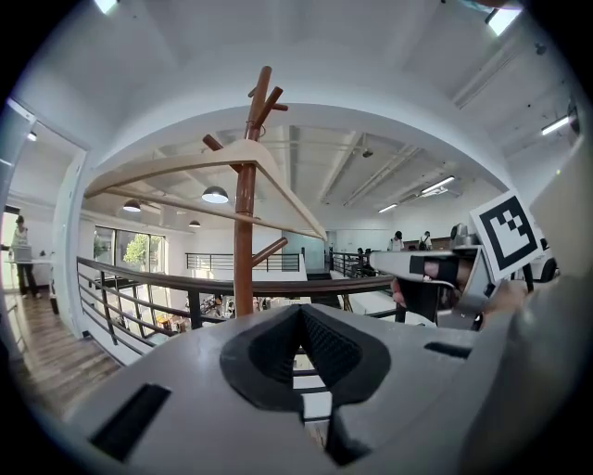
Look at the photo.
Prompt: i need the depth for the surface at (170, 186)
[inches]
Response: 140.6 in

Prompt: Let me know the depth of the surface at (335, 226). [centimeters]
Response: 573.7 cm

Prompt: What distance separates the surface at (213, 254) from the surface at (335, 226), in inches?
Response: 217.5 in

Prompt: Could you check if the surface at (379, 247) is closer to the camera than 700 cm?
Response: Yep

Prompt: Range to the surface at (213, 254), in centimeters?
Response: 571.9 cm

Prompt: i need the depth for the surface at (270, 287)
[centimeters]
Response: 71.3 cm

